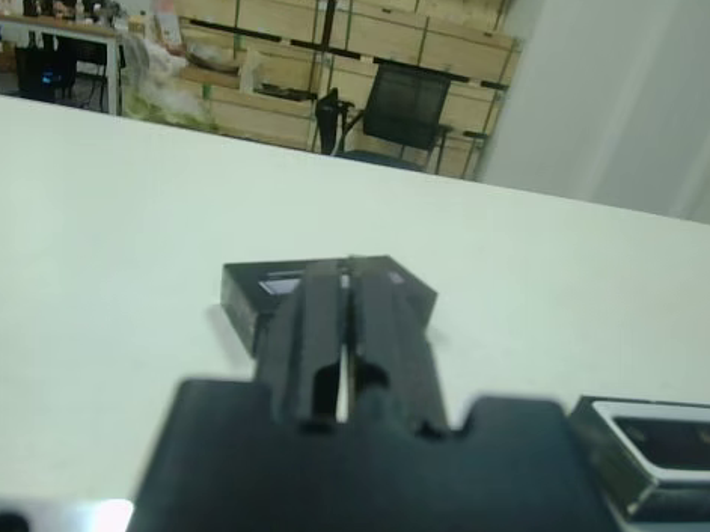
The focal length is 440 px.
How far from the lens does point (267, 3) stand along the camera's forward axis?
2.63 meters

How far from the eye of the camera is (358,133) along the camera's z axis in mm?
2482

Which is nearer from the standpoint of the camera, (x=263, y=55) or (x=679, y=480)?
(x=679, y=480)

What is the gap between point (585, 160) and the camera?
2580 millimetres

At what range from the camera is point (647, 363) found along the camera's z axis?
283 mm

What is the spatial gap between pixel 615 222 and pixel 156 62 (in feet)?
7.44

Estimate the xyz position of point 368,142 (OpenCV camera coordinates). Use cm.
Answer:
(7.2, -67.1, 250.8)

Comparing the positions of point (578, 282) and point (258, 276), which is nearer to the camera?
point (258, 276)

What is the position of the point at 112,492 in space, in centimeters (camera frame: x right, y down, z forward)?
(-7.7, 7.2, 13.3)

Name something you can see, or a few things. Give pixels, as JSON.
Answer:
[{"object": "lid", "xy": [273, 291]}]

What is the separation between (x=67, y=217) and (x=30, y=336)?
14.7 centimetres

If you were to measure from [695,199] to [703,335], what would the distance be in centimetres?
278.7

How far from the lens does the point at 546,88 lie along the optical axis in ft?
8.18

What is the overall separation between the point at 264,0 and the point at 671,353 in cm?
288.0

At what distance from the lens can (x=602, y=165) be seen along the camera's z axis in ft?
8.44

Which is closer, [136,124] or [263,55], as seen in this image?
[136,124]

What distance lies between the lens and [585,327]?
0.31m

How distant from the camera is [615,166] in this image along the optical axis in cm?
256.8
